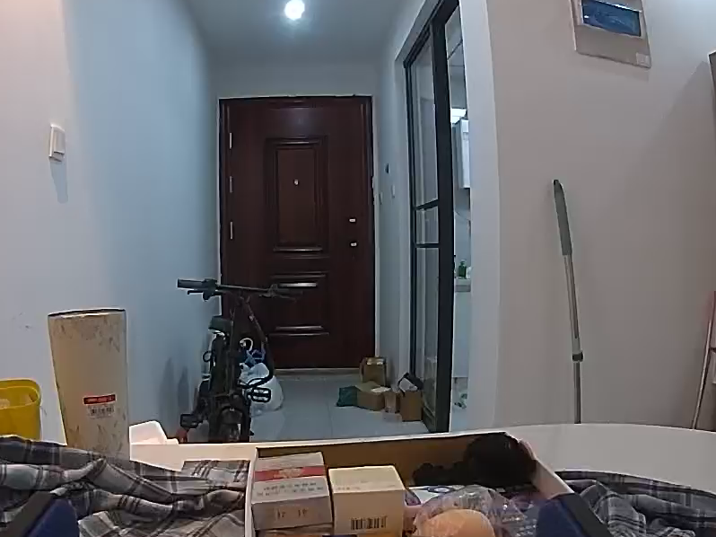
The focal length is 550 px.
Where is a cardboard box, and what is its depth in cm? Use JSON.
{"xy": [286, 486], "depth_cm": 39.3}
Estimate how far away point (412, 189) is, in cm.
328.9
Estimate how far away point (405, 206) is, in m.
3.414
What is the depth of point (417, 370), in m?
3.251
